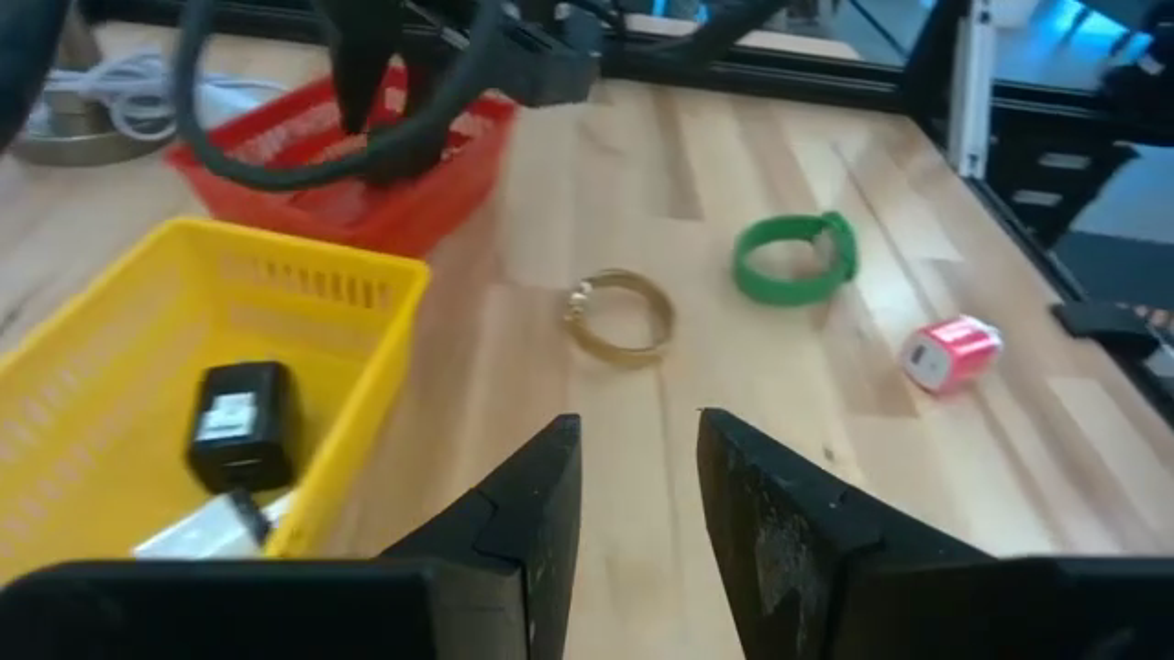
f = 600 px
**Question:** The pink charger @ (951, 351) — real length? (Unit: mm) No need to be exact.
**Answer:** 47 millimeters.

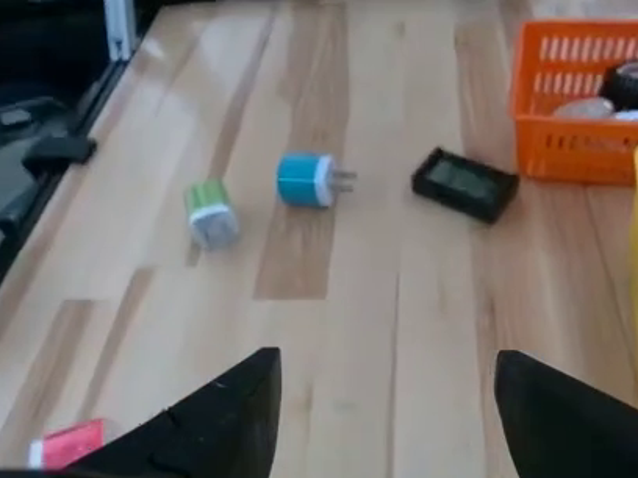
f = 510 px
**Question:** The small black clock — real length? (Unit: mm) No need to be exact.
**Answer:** 64 millimeters.

